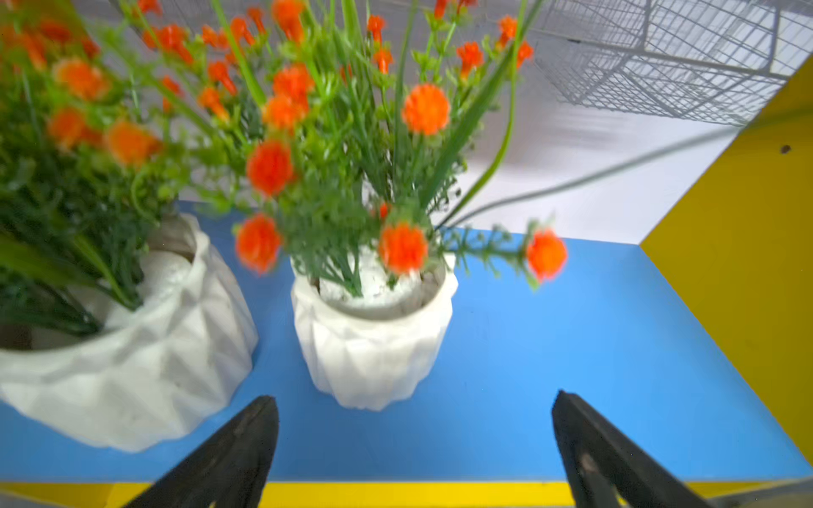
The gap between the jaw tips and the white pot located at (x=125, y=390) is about 11.5 centimetres.
